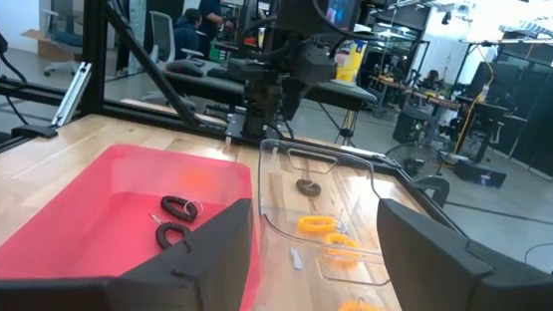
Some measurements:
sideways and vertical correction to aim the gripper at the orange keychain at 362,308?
The sideways and vertical offset from the gripper's axis to the orange keychain at 362,308 is 6.5 cm to the right and 21.2 cm down.
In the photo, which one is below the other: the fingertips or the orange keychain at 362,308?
The orange keychain at 362,308 appears below the fingertips in the photo.
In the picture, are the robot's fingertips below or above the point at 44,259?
In the picture, the robot's fingertips are above the point at 44,259.
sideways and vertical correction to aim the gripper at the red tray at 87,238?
The sideways and vertical offset from the gripper's axis to the red tray is 22.6 cm to the left and 14.5 cm down.
